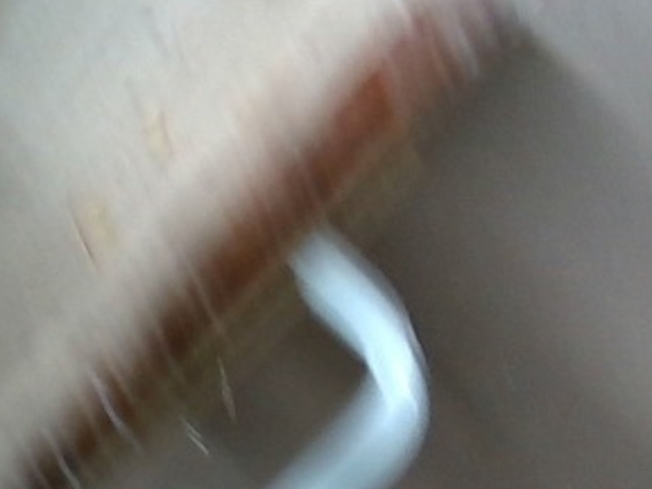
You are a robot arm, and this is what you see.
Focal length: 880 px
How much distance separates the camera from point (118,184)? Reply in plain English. The camera is separated from point (118,184) by 291 millimetres.
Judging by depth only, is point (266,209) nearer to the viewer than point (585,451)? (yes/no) yes
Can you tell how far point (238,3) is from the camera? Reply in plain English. The depth of point (238,3) is 275 millimetres.
